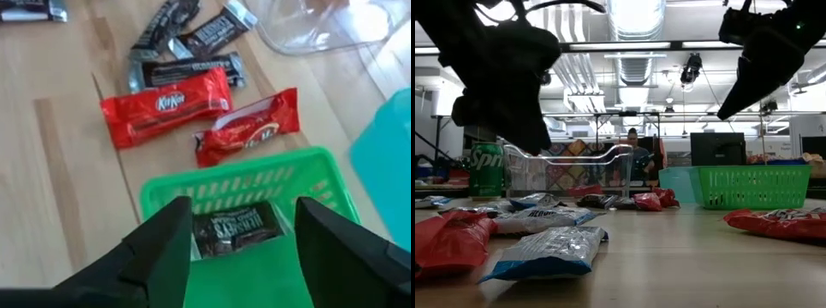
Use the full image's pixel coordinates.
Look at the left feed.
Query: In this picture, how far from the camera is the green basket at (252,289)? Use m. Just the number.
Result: 0.222
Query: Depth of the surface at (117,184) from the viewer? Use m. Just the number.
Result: 0.237
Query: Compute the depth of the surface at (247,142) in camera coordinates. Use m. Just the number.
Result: 0.242
